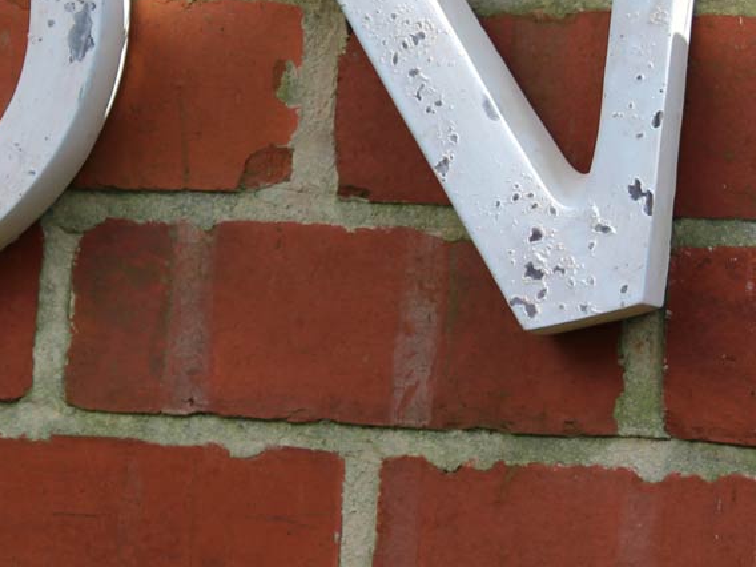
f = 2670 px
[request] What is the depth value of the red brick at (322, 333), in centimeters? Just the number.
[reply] 105.9
